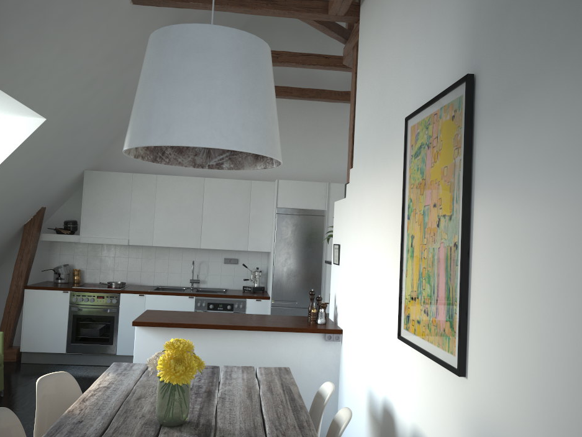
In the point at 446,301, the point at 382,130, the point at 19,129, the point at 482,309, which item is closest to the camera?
the point at 482,309

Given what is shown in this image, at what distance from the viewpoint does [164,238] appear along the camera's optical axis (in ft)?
22.8

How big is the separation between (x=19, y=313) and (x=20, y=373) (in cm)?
92

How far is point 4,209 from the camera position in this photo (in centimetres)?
572

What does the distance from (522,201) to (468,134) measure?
476 millimetres

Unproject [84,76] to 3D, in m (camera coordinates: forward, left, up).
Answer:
(4.85, 1.83, 1.26)

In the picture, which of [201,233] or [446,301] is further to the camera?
[201,233]

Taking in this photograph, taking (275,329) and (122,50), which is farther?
(122,50)

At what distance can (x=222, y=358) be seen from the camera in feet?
14.5

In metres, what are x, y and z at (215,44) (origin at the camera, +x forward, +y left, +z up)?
(2.18, 0.30, 0.69)

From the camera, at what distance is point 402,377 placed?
2903mm

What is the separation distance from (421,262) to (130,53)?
12.6 feet

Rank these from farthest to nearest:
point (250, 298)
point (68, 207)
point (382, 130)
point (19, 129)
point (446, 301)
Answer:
point (68, 207)
point (250, 298)
point (19, 129)
point (382, 130)
point (446, 301)

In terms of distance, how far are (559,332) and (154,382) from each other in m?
2.23

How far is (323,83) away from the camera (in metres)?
7.69

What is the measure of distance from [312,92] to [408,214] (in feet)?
15.3

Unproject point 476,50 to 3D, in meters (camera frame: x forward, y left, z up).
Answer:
(2.20, -0.74, 0.67)

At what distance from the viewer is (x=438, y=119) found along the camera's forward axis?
2490 millimetres

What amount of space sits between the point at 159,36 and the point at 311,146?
5465 mm

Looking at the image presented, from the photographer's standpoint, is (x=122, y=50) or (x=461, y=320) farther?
(x=122, y=50)

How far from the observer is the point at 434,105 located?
100 inches

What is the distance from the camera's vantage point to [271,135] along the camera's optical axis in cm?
229

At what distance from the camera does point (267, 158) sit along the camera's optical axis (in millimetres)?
2628
